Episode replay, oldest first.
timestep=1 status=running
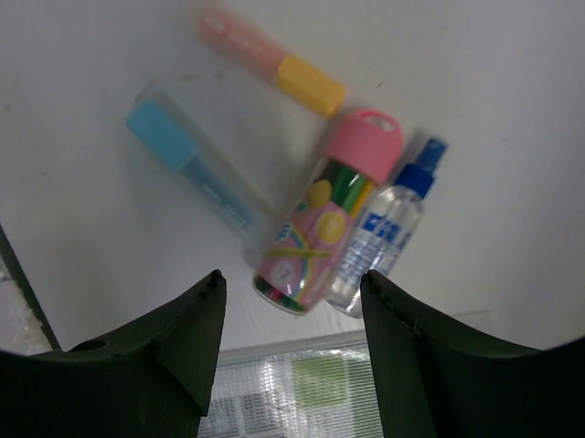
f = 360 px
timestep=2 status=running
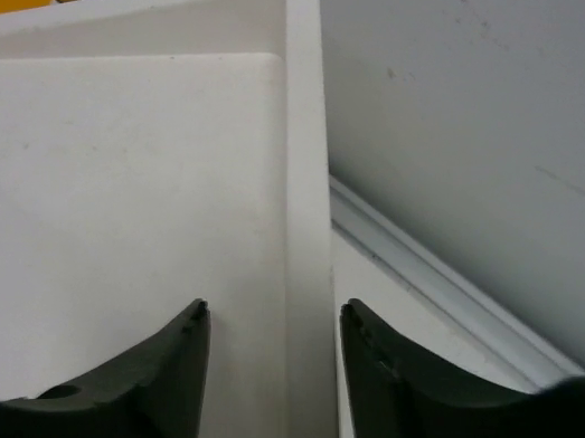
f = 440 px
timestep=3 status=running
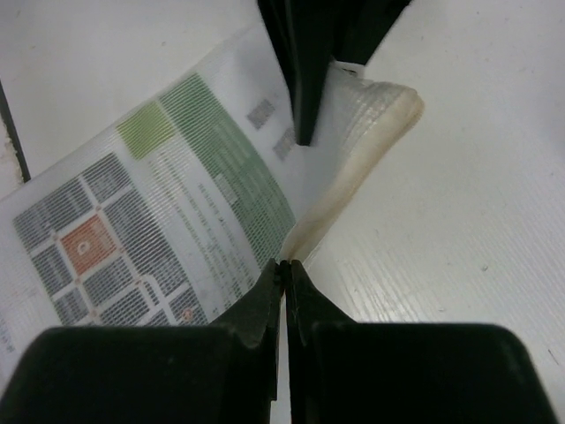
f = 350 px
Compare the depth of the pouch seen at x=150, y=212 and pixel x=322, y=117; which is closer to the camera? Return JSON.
{"estimate": "pixel x=322, y=117"}
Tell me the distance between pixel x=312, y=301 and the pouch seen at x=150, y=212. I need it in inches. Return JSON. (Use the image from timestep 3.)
{"estimate_in": 7.6}
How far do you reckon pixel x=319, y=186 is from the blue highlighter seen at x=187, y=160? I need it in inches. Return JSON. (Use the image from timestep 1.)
{"estimate_in": 3.4}
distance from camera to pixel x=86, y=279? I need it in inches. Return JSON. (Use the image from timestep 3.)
{"estimate_in": 9.8}
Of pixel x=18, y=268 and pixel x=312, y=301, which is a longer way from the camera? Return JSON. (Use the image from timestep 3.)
{"estimate": "pixel x=18, y=268"}
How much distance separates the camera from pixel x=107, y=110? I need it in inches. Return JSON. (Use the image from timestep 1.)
{"estimate_in": 9.0}
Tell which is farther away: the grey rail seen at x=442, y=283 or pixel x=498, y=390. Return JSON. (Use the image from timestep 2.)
{"estimate": "grey rail seen at x=442, y=283"}
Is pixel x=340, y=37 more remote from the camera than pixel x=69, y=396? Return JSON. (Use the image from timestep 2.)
{"estimate": true}
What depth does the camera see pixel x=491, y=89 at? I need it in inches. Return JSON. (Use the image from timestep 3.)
{"estimate_in": 9.7}
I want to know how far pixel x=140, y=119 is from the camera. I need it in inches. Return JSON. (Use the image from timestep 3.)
{"estimate_in": 10.9}
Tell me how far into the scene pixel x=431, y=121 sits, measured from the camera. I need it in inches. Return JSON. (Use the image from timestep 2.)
{"estimate_in": 14.6}
